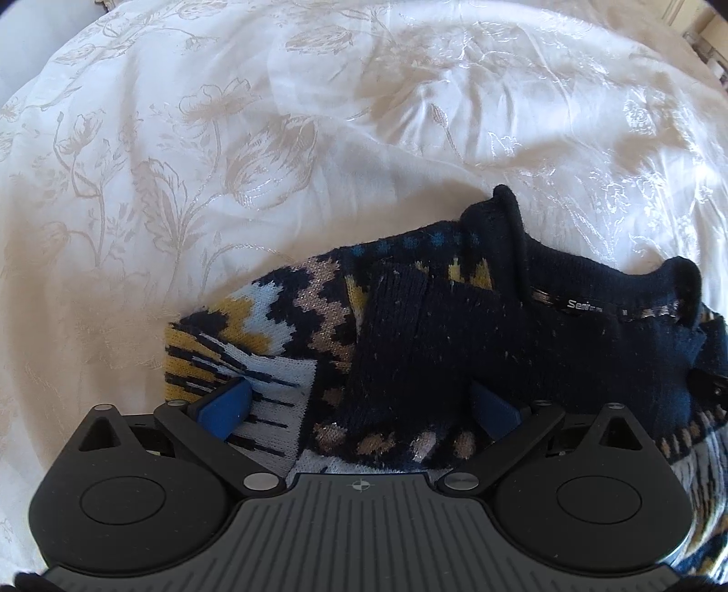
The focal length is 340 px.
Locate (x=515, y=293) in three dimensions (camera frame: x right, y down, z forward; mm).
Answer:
(66, -4, 134)

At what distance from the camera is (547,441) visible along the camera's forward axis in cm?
7.4

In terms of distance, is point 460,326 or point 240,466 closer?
point 240,466

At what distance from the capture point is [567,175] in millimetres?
166

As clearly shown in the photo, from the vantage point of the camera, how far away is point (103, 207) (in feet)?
0.470

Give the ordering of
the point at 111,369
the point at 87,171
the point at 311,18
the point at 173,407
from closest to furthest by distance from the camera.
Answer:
the point at 173,407
the point at 111,369
the point at 87,171
the point at 311,18

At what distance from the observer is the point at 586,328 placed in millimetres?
137

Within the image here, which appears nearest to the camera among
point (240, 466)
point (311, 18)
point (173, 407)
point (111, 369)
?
point (240, 466)

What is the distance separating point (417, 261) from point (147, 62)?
273 mm

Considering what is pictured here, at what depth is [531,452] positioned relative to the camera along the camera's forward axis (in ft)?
0.225

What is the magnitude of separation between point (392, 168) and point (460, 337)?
84 mm

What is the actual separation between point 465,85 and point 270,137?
0.124 m

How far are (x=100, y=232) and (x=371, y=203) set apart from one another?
14.7 cm

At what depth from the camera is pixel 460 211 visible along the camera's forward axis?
151 millimetres

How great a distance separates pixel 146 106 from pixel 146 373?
0.178m

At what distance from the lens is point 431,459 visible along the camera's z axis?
118 mm

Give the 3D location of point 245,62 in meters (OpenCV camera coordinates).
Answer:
(-0.080, -0.166, 0.179)

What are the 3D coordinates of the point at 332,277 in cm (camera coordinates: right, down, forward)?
(-1.1, -1.0, 12.8)

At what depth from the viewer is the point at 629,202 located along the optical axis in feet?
0.551

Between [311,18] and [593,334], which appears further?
[311,18]

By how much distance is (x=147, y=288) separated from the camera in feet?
0.430

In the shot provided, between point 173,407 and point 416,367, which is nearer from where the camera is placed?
point 173,407

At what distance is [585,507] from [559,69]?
1.105 ft
